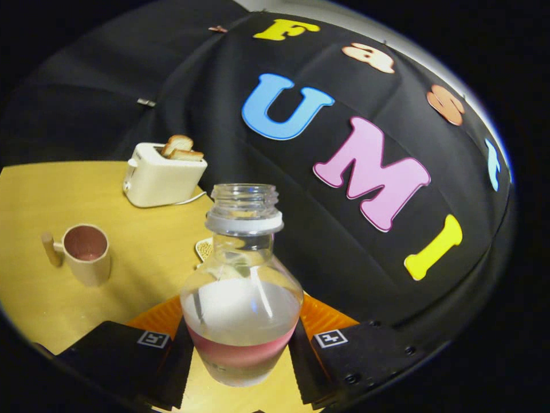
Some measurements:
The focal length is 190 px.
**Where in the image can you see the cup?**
(86, 252)

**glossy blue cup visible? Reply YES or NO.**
NO

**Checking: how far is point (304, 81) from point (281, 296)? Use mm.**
776 millimeters

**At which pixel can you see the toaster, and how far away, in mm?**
(162, 175), 410 millimeters

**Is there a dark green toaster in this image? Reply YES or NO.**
NO

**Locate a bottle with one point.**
(241, 298)

